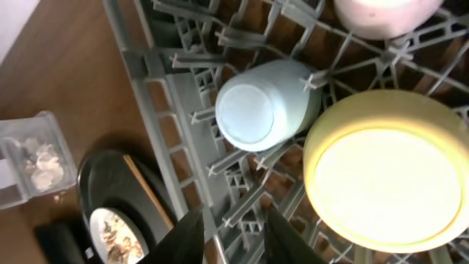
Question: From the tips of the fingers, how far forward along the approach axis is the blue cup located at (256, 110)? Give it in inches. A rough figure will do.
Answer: Roughly 3 inches.

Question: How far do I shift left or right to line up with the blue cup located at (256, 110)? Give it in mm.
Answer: For the blue cup located at (256, 110): 16 millimetres to the right.

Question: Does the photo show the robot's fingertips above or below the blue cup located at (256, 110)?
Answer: In the photo, the robot's fingertips are below the blue cup located at (256, 110).

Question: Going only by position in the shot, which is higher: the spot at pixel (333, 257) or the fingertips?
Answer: The fingertips are higher in the shot.

